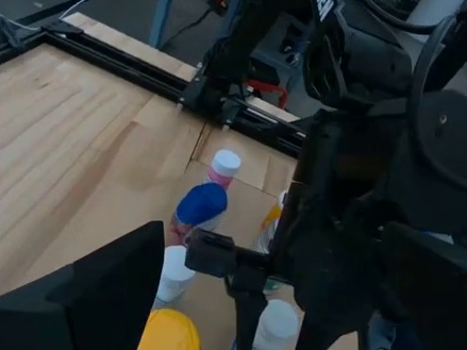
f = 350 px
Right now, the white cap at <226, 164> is 373 mm from the gripper tips.
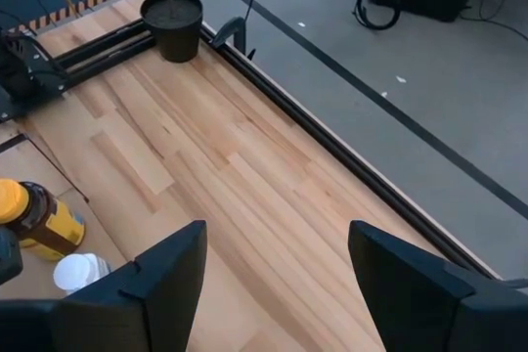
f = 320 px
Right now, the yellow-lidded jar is 344 mm from the gripper tips.
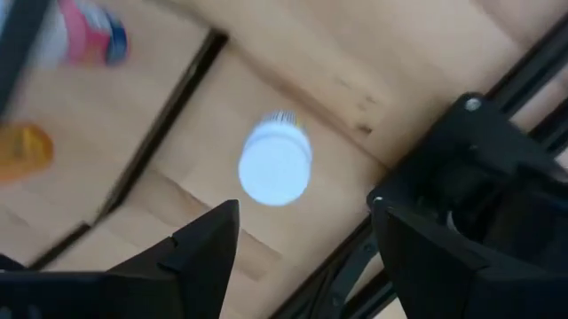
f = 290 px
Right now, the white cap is 68 mm from the gripper tips.
